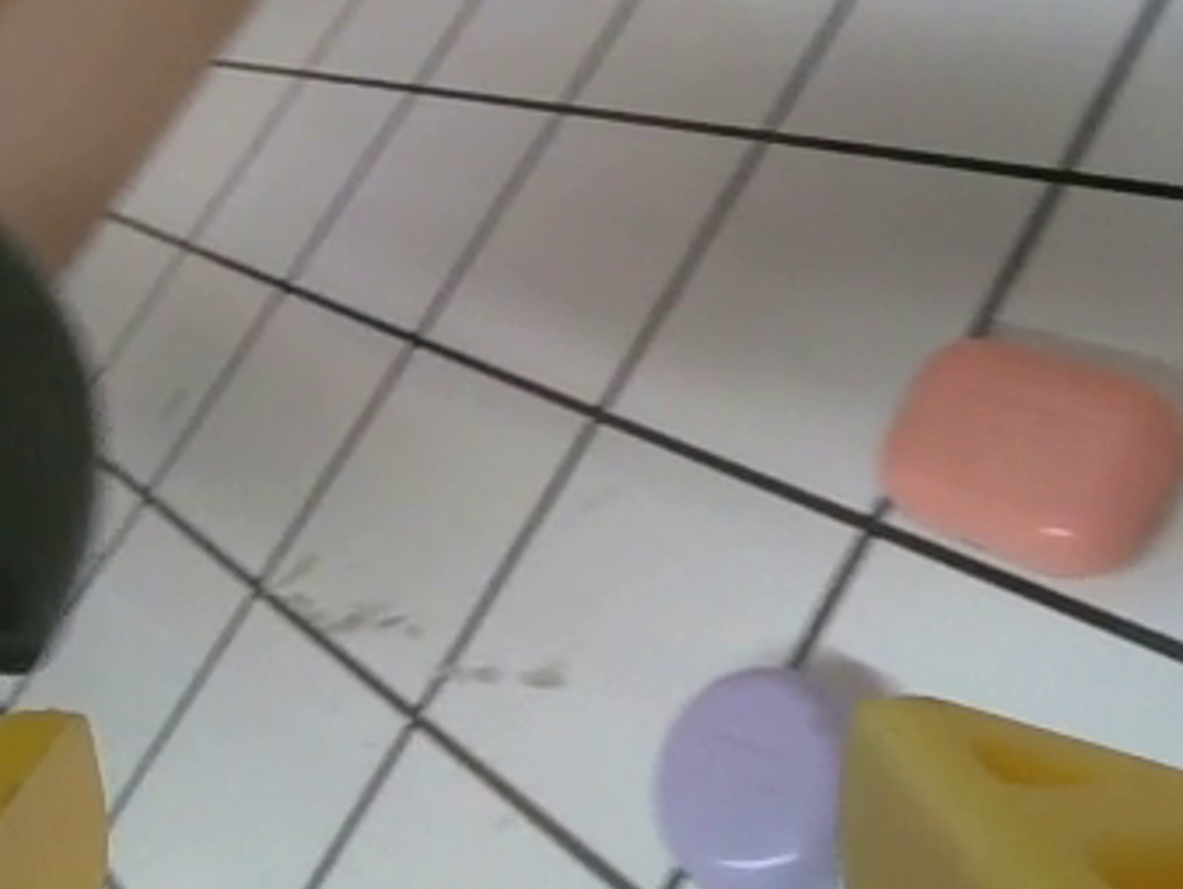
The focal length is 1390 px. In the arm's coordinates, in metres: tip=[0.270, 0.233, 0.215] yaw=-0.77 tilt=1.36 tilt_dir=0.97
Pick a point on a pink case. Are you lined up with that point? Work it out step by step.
Pink case: pixel (1037, 453)
Going straight down, the gripper lands: below the picture
Error right in the picture ≈ 0.010 m
Error up in the picture ≈ 0.138 m
Picture right, in the arm's axes = (cos(yaw), sin(yaw)) = (cos(-0.77), sin(-0.77)) = (0.718, -0.696)
Picture up, in the arm's axes = (-sin(yaw), cos(yaw)) = (0.696, 0.718)
Move = error right × picture right + error up × picture up = 0.010 × (0.718, -0.696) + 0.138 × (0.696, 0.718) = (0.103, 0.092) m
New position = tip + move = (0.270, 0.233) + (0.103, 0.092) = (0.373, 0.325) m
Distance to move = √(0.103² + 0.092²) = 0.138 m
Lined up (within 0.02 m)? 0.138 ≥ 0.02, so no
